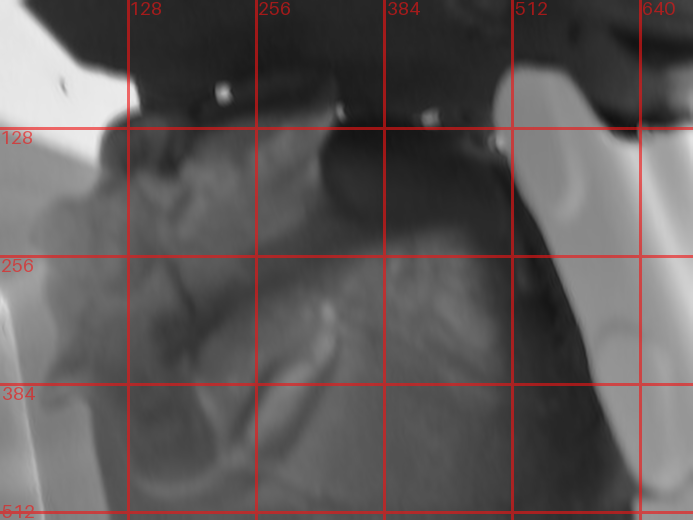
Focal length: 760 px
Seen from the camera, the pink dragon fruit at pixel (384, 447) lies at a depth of 8.7 centimetres.
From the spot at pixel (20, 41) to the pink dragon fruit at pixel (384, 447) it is 42.6 centimetres.
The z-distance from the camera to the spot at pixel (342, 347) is 8.7 centimetres.
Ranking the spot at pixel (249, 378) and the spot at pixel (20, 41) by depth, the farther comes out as the spot at pixel (20, 41).
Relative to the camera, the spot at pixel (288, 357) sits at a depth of 8.6 centimetres.
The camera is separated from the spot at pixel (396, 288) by 9.0 centimetres.
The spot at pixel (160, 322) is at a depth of 9.6 centimetres.
